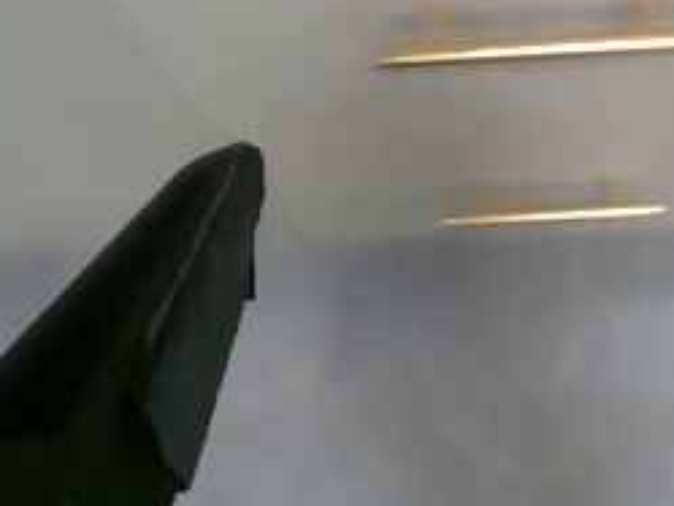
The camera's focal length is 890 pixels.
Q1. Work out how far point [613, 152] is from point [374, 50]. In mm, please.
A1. 204 mm.

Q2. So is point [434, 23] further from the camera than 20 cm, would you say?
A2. Yes.

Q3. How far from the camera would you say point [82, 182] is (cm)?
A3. 65.2 cm.

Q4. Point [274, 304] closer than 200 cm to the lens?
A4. Yes.

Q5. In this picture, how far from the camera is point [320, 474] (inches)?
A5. 33.6 in.

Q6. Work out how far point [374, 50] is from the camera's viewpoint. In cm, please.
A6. 46.1 cm.

